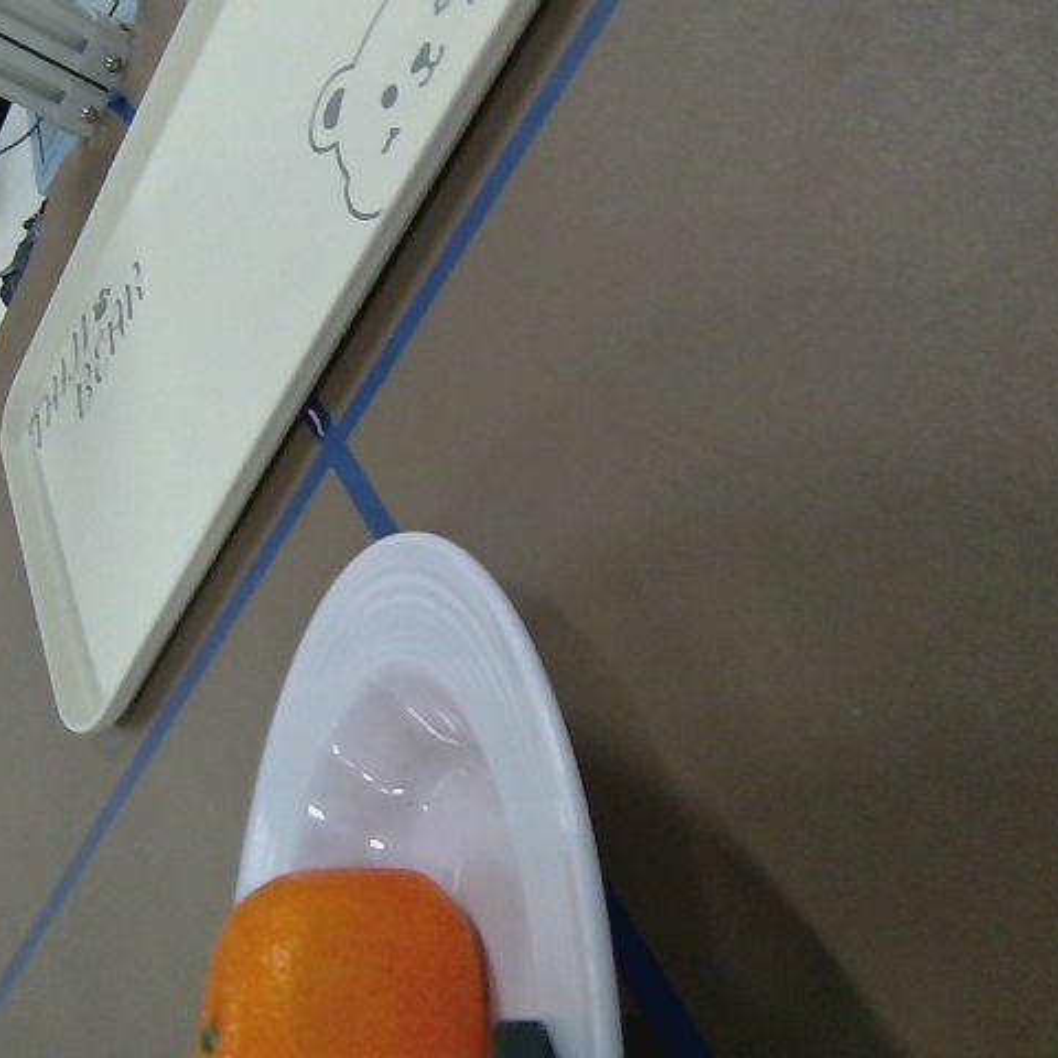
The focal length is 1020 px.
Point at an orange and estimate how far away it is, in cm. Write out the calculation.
Location: (347, 959)
Endpoints: (212, 963), (481, 963)
Size in pixels = 481 - 212 = 269 px
True size ~ 5.4 cm
Distance = focal length * true size / size in pixels = 1020 * 5.4 / 269 = 20.5 cm
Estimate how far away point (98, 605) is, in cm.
46.6
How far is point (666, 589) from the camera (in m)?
0.241
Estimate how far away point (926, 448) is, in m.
0.202
